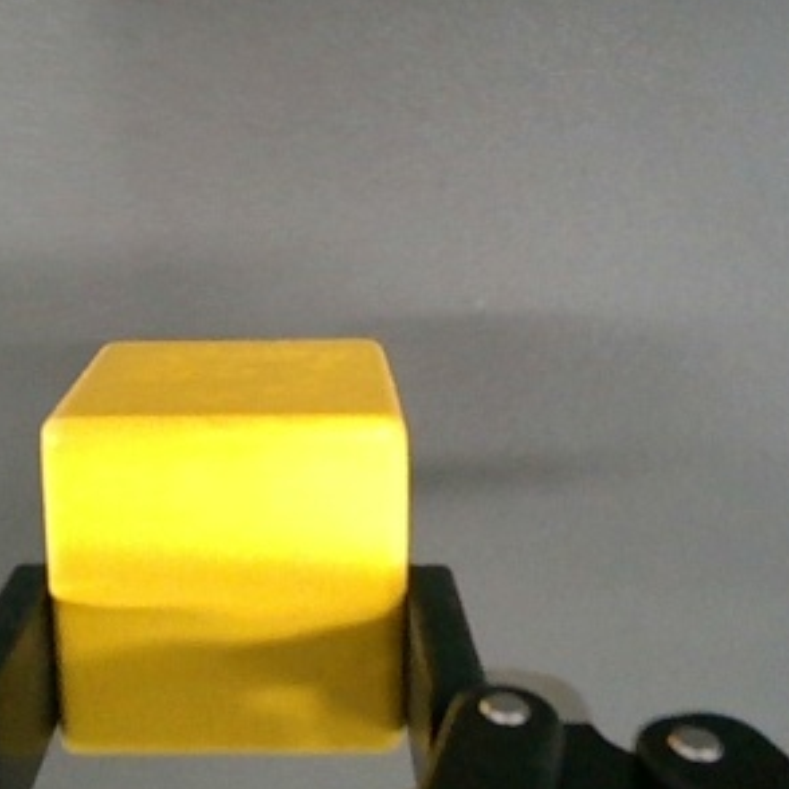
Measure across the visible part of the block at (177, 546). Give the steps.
True size ≈ 4.9 cm
Endpoints: (46, 546), (409, 546)
Size in pixels = 409 - 46 = 363 px
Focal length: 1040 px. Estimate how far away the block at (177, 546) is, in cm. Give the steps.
Distance from the camera = focal length * true size / size in pixels = 1040 * 4.9 / 363 = 14.0 cm
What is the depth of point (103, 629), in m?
0.139
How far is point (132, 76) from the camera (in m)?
0.244
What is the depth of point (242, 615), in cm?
13.9
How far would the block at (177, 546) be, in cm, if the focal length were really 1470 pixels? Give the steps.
Distance from the camera = focal length * true size / size in pixels = 1470 * 4.9 / 363 = 19.8 cm
